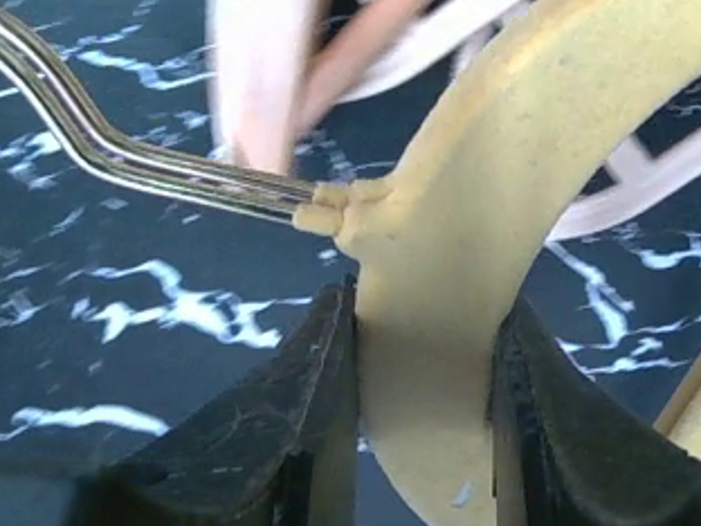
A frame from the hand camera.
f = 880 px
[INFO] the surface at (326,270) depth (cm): 25.4
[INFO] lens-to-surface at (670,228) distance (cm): 23.1
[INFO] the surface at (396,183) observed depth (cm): 11.6
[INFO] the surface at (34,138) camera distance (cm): 24.9
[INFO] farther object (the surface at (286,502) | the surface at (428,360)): surface at (428,360)
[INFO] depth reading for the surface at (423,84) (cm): 22.3
